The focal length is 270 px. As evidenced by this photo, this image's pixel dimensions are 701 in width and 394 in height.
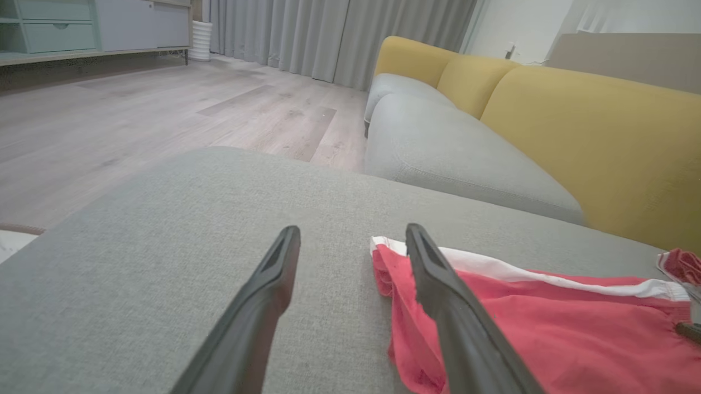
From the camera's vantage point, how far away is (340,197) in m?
0.37

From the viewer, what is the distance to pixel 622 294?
24.4 centimetres

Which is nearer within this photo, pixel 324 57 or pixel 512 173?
pixel 512 173

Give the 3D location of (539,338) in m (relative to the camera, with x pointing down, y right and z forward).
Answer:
(0.110, 0.146, 0.201)

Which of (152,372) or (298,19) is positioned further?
(298,19)

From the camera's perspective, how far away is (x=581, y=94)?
0.91 m

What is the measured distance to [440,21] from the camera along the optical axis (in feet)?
10.74

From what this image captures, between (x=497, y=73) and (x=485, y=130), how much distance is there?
652mm

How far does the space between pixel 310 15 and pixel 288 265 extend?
3911 mm

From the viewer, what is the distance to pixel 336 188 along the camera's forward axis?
39.7 cm

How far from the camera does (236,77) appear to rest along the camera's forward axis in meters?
2.59

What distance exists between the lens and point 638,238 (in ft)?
2.10

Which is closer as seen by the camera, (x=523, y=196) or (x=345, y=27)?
(x=523, y=196)

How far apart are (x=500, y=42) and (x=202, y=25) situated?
9.088 feet

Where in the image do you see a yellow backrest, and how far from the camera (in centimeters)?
(580,136), 84.9 centimeters

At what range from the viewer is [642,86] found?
2.482ft

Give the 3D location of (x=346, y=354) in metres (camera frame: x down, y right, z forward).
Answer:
(0.113, -0.003, 0.190)

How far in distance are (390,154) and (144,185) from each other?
1.885 ft
